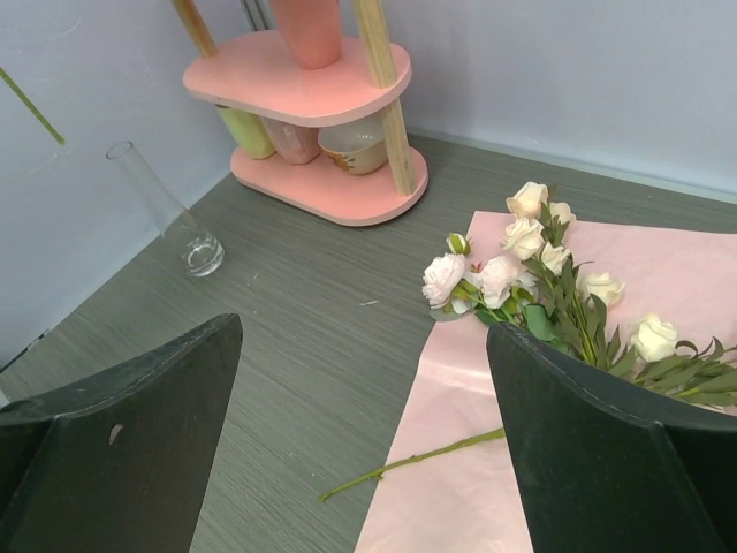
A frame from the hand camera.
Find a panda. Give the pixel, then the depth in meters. not visible
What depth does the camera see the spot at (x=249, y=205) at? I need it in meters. 0.766
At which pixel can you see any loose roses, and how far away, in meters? (x=541, y=265), 0.460 meters
